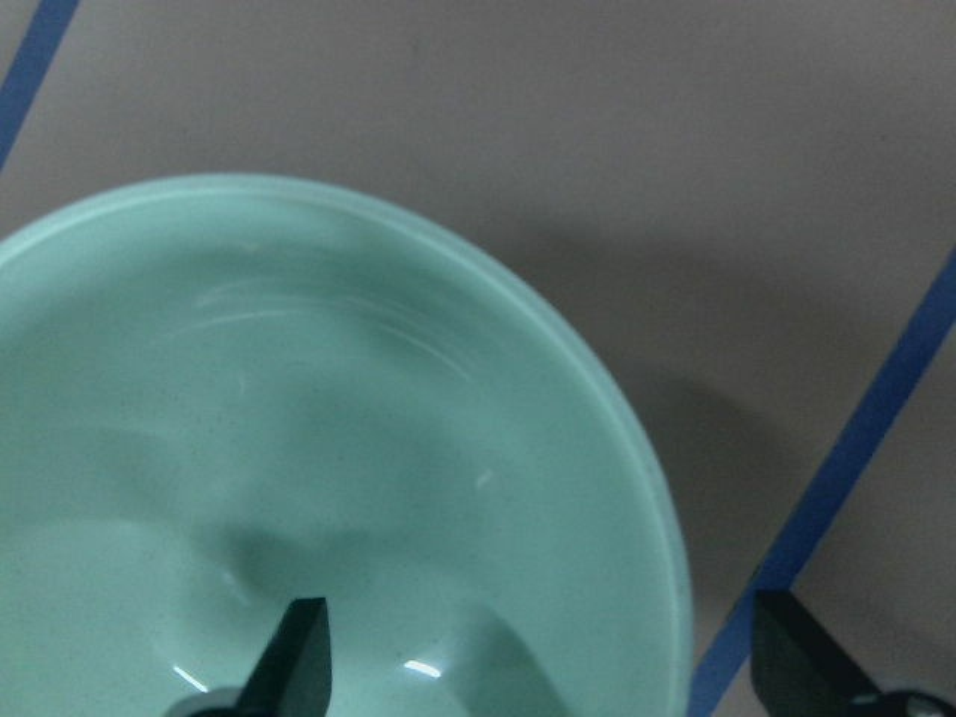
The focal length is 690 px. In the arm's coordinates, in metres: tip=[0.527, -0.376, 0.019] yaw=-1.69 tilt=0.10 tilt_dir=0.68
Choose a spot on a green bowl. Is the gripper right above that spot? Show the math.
Green bowl: at (277, 392)
Going straight down, the gripper lands at: (535, 607)
Error right in the image ≈ -0.062 m
Error up in the image ≈ 0.051 m
Image right, in the arm's axes = (cos(yaw), sin(yaw)) = (cos(-1.69), sin(-1.69)) = (-0.119, -0.993)
Image up, in the arm's axes = (-sin(yaw), cos(yaw)) = (0.993, -0.119)
Move = error right × image right + error up × image up = -0.062 × (-0.119, -0.993) + 0.051 × (0.993, -0.119) = (0.058, 0.055) m
Goal = tip + move = (0.527, -0.376) + (0.058, 0.055) = (0.585, -0.321) m
Length of the move = √(0.058² + 0.055²) = 0.080 m
Lined up (within 0.02 m)? 0.080 ≥ 0.02, so no
